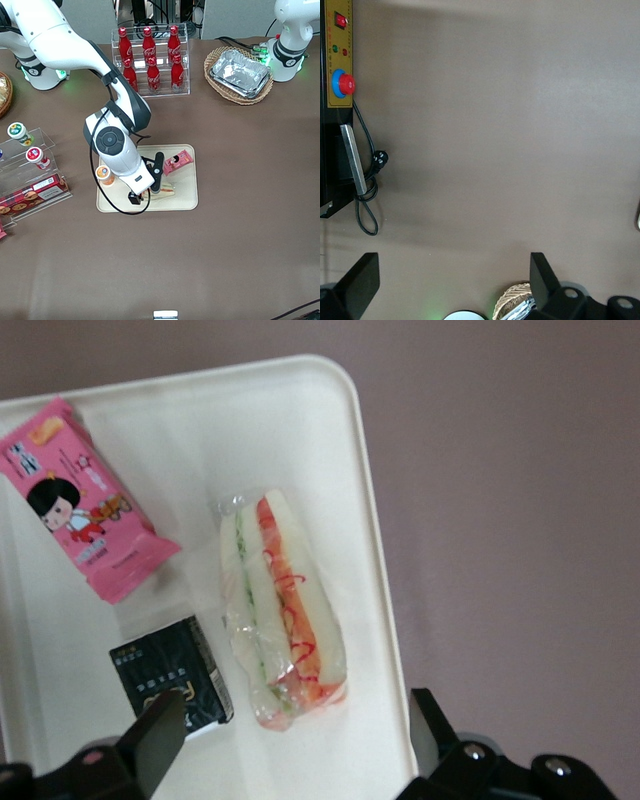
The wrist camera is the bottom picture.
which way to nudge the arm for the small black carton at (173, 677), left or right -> left
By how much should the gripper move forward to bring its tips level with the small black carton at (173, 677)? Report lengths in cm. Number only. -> 7.8
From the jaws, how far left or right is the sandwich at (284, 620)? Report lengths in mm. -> left 12
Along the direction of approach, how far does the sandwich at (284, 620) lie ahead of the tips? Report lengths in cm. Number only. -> 5.9
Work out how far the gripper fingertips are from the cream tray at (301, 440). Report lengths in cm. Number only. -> 17.9
